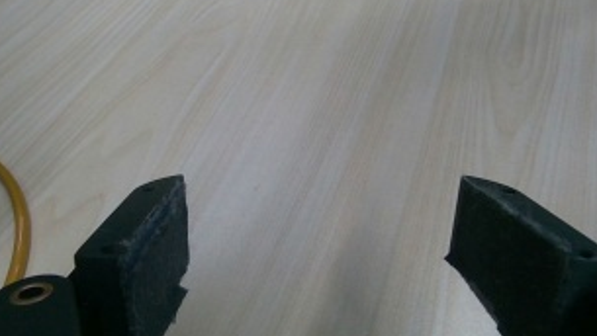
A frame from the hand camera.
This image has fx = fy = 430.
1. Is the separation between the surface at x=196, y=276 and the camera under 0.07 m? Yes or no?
no
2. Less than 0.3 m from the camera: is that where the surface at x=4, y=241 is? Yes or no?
yes
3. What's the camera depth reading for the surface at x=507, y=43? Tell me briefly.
About 0.249 m from the camera.
